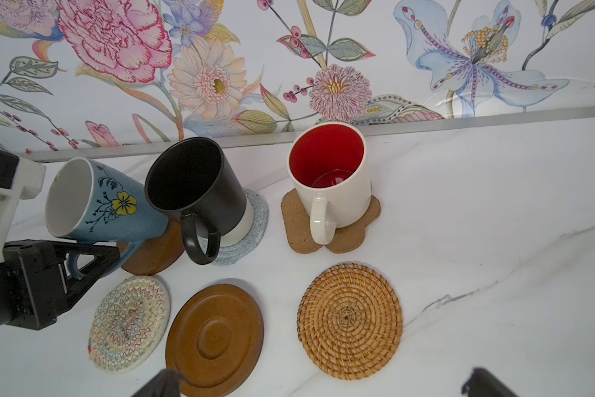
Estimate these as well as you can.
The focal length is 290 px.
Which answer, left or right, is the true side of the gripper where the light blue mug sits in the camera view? Left.
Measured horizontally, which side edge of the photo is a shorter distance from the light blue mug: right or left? Left.
